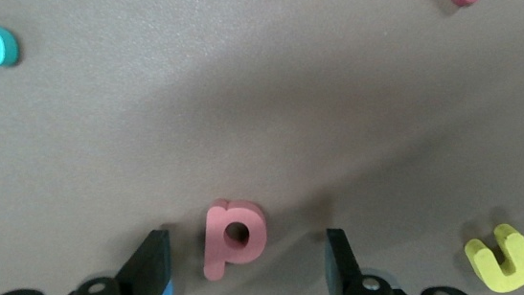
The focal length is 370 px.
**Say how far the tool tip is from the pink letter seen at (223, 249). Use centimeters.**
1.5 cm

